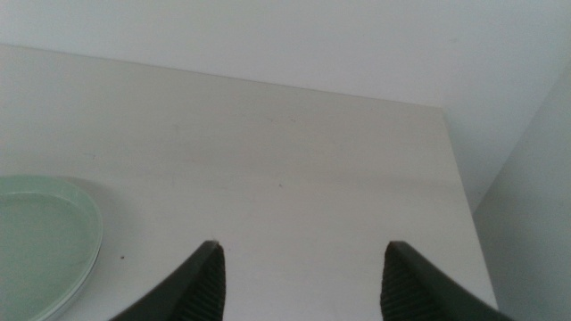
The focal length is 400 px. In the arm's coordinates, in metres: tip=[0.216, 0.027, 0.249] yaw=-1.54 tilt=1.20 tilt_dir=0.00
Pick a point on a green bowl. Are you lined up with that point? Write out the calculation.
Green bowl: pixel (37, 236)
Spot straight below the gripper: below the image
Error right in the image ≈ -0.224 m
Error up in the image ≈ 0.168 m
Image right, in the arm's axes = (cos(yaw), sin(yaw)) = (cos(-1.54), sin(-1.54)) = (0.031, -1.000)
Image up, in the arm's axes = (-sin(yaw), cos(yaw)) = (1.000, 0.031)
Move = error right * image right + error up * image up = -0.224 * (0.031, -1.000) + 0.168 * (1.000, 0.031) = (0.161, 0.229) m
Goal = tip + move = (0.216, 0.027) + (0.161, 0.229) = (0.377, 0.256) m
Distance to move = sqrt(0.161^2 + 0.229^2) = 0.280 m
Lined up (within 0.02 m)? 0.280 >= 0.02, so no
